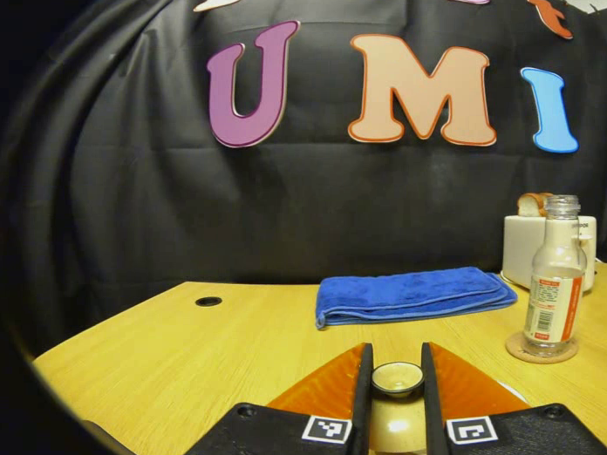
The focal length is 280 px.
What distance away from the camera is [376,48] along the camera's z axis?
1.630ft

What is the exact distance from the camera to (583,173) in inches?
16.79

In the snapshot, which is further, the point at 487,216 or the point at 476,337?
the point at 487,216

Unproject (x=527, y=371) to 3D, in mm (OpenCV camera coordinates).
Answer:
(195, 165, 168)

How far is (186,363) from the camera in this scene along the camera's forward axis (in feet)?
0.885

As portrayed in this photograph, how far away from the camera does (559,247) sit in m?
0.174

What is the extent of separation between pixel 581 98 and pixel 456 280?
0.698 meters

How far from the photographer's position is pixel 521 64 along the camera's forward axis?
0.440 metres

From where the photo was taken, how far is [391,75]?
0.506m

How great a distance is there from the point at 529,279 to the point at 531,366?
280mm

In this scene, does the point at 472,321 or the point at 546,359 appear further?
the point at 472,321

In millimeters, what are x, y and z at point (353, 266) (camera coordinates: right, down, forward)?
(107, 96, 594)

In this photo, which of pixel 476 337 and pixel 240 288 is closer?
pixel 476 337

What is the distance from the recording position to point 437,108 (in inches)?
19.93

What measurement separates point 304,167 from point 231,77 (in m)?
0.312

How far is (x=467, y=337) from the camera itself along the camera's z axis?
11.01 inches

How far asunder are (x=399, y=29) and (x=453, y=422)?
0.787 m

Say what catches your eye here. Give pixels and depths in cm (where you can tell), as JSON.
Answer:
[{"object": "teacup lid", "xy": [397, 379]}, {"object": "bottle", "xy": [554, 281], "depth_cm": 16.8}, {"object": "folded blue towel", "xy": [412, 295], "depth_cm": 43.3}]
